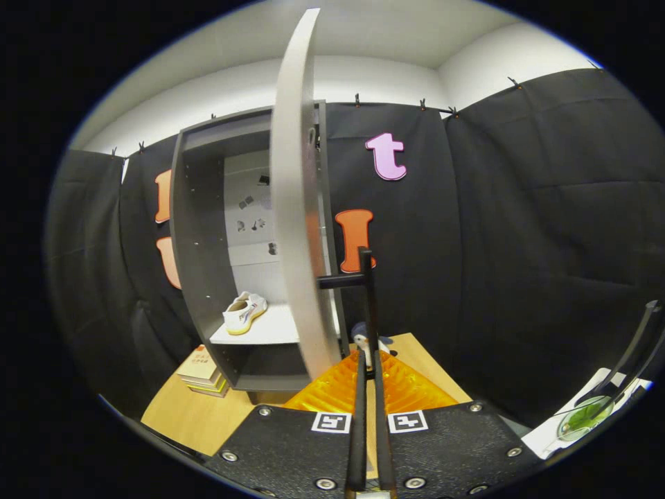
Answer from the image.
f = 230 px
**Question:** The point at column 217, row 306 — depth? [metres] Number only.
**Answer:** 0.614

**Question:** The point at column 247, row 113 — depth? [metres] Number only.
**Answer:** 0.412

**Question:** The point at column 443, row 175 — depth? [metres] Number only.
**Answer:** 0.987

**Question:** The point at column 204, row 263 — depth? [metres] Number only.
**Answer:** 0.586

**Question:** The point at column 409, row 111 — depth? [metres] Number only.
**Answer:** 0.959

